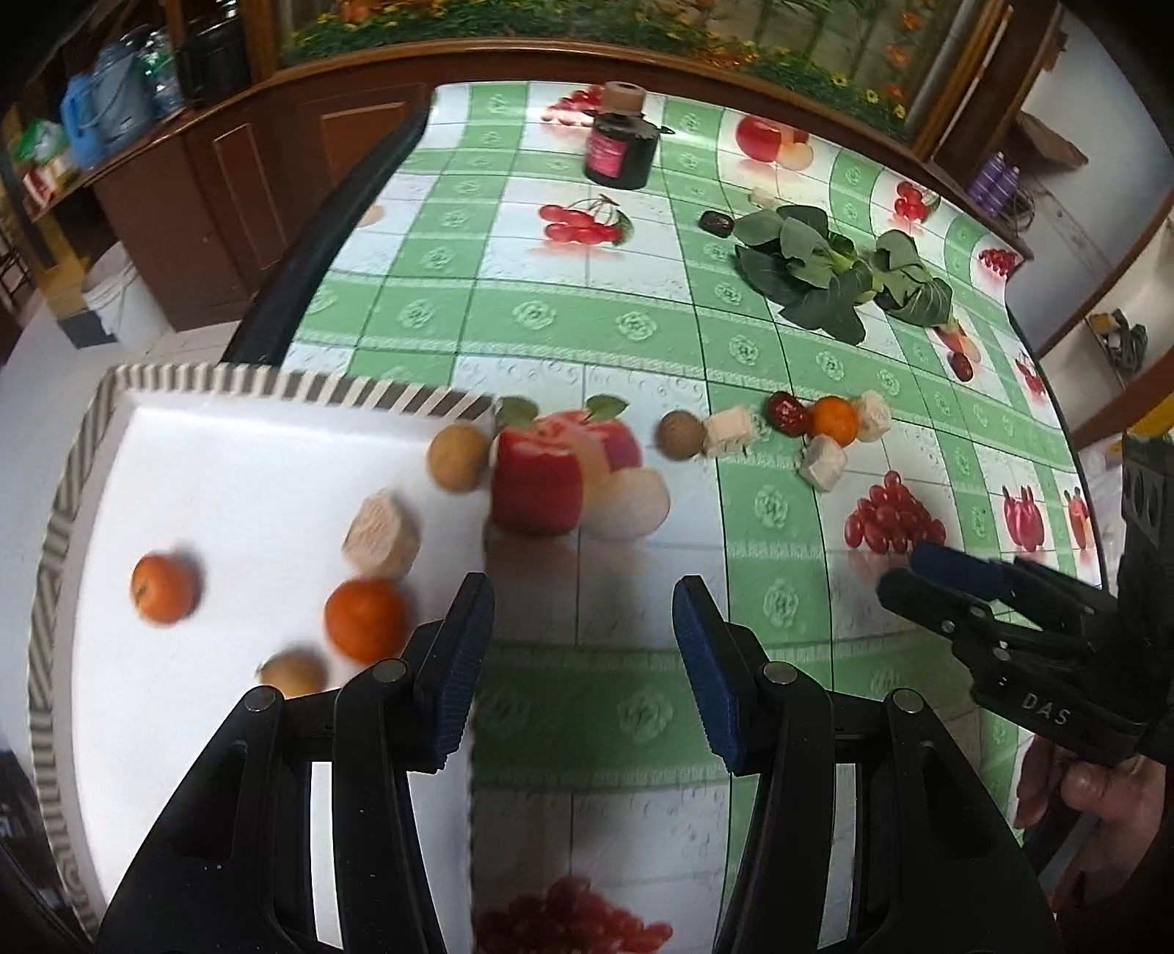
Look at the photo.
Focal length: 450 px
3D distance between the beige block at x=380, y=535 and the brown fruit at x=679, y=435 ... 5 inches
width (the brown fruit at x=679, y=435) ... 1 inch
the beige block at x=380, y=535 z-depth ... 6 inches
